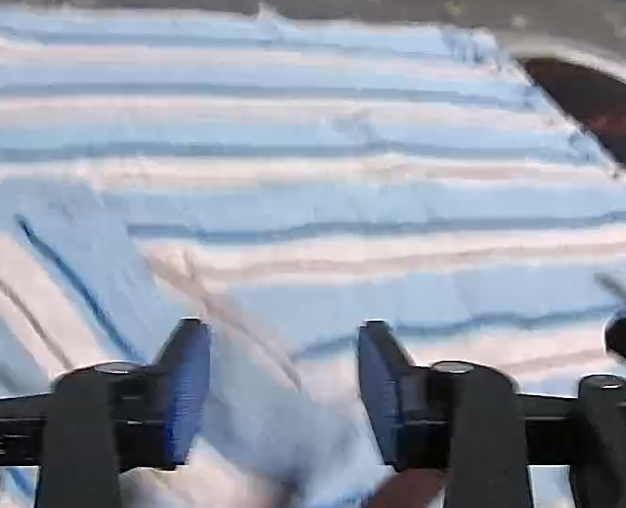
Query: Estimate how far from the lens the spot at pixel (427, 28) is.
Result: 0.515 metres.
Query: Range to the spot at pixel (148, 290)?
Result: 0.231 metres.
Query: Compared with the spot at pixel (295, 409), is the spot at pixel (39, 150) farther from the camera?
Result: Yes.
Query: Please determine how far apart the spot at pixel (173, 228) and the spot at pixel (287, 225) are.
Result: 0.048 metres.
Query: As seen in the photo, which lies farther from the camera: the spot at pixel (234, 41) or the spot at pixel (173, 228)?
Result: The spot at pixel (234, 41).
Query: what's the real distance the spot at pixel (234, 41) to the spot at pixel (39, 150)
Result: 0.179 metres.
Query: Checking: how far is the spot at pixel (287, 225) from my camera right now?
Result: 0.291 metres.
